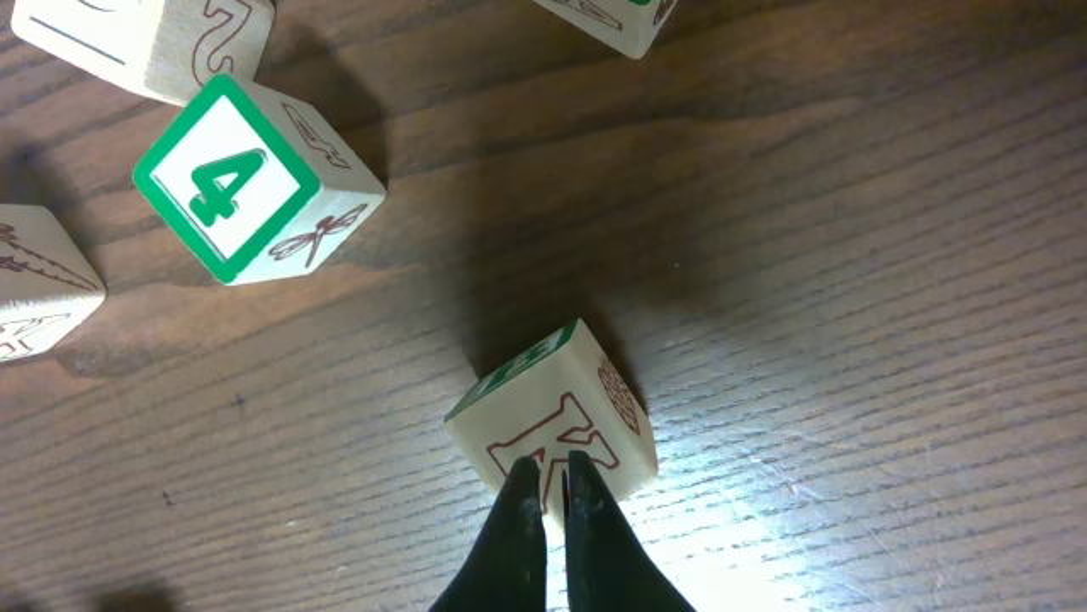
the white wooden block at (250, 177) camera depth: 0.10 m
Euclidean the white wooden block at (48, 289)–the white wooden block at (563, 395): 0.13 m
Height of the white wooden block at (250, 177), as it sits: 0.03 m
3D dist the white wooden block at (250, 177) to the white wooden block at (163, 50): 0.03 m
